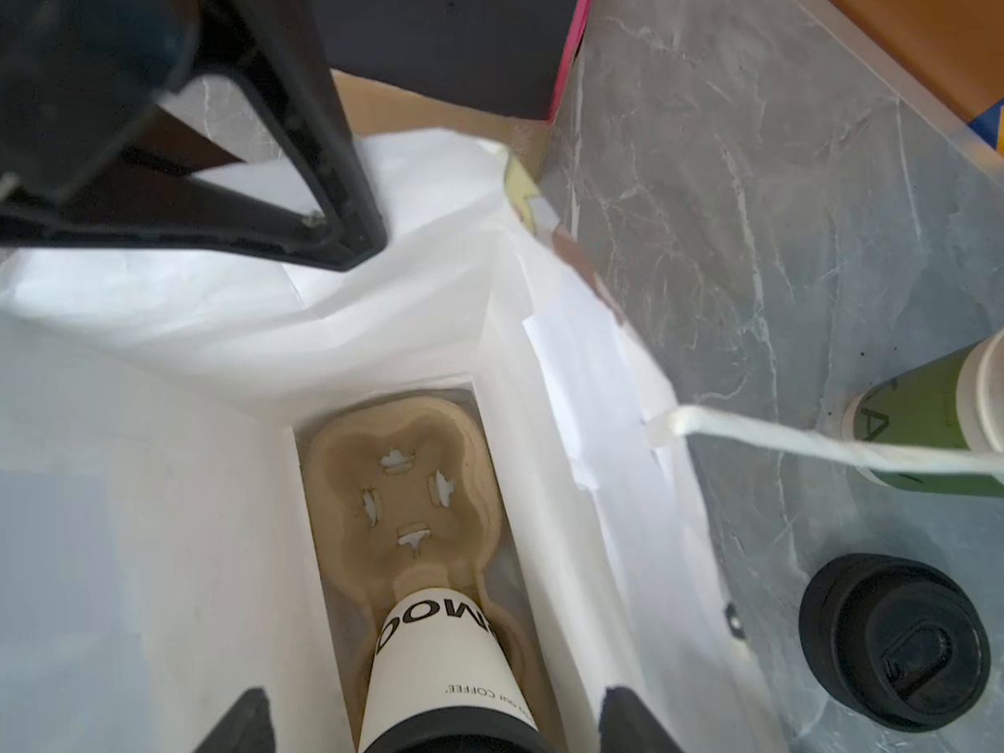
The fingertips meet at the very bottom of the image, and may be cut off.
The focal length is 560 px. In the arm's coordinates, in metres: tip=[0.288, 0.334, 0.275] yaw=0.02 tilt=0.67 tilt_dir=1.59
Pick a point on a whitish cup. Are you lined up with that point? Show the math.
Whitish cup: pixel (452, 676)
Going straight down, the gripper lands at: (441, 592)
Gap right in the picture ~ 0.005 m
Gap up in the picture ~ -0.023 m
Picture right, in the arm's axes = (cos(yaw), sin(yaw)) = (cos(0.02), sin(0.02)) = (1.000, 0.020)
Picture up, in the arm's axes = (-sin(yaw), cos(yaw)) = (-0.020, 1.000)
Move = gap right * picture right + gap up * picture up = 0.005 * (1.000, 0.020) + (-0.023) * (-0.020, 1.000) = (0.005, -0.023) m
New position = tip + move = (0.288, 0.334) + (0.005, -0.023) = (0.293, 0.311) m
Length of the move = sqrt(0.005**2 + (-0.023)**2) = 0.024 m
Lined up (within 0.02 m)? 0.024 >= 0.02, so no
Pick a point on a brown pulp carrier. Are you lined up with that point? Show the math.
Brown pulp carrier: pixel (402, 493)
Going straight down, the gripper lands at: (441, 592)
Gap right in the picture ~ -0.025 m
Gap up in the picture ~ 0.051 m
Picture right, in the arm's axes = (cos(yaw), sin(yaw)) = (cos(0.02), sin(0.02)) = (1.000, 0.020)
Picture up, in the arm's axes = (-sin(yaw), cos(yaw)) = (-0.020, 1.000)
Move = gap right * picture right + gap up * picture up = -0.025 * (1.000, 0.020) + 0.051 * (-0.020, 1.000) = (-0.026, 0.050) m
New position = tip + move = (0.288, 0.334) + (-0.026, 0.050) = (0.262, 0.384) m
Length of the move = sqrt((-0.026)**2 + 0.050**2) = 0.056 m
Lined up (within 0.02 m)? 0.056 >= 0.02, so no
